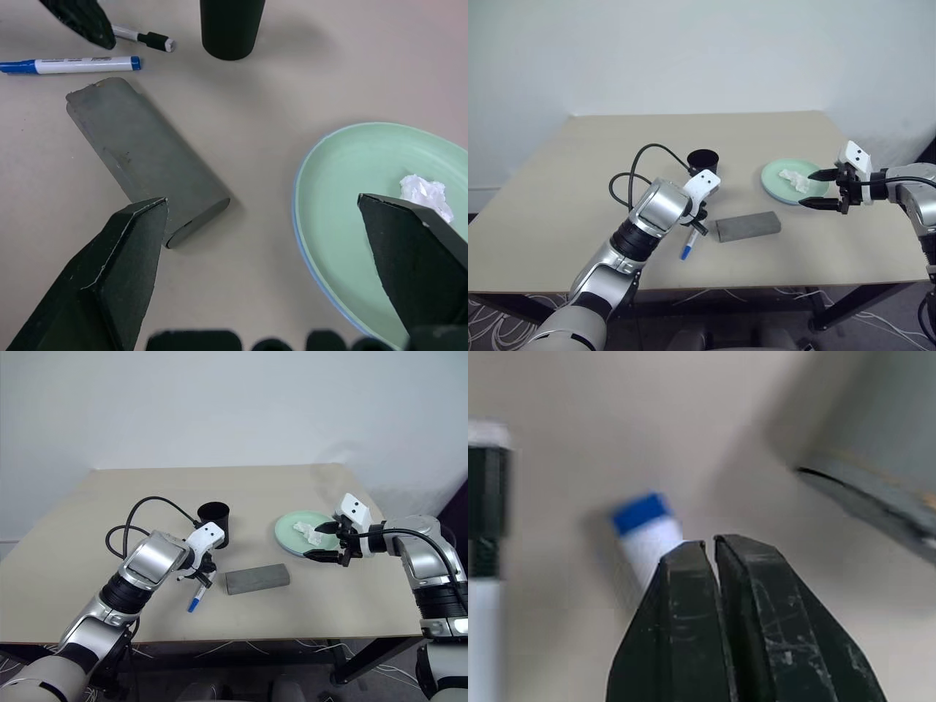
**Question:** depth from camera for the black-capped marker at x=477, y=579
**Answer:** 15.4 centimeters.

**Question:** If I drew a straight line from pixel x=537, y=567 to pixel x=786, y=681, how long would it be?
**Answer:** 10.5 centimeters.

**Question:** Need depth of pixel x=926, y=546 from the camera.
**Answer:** 13.9 centimeters.

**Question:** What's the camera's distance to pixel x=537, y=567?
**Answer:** 15.5 centimeters.

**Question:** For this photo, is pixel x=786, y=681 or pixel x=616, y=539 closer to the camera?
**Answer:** Pixel x=786, y=681.

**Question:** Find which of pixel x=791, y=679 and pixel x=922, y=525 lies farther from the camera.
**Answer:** Pixel x=922, y=525.

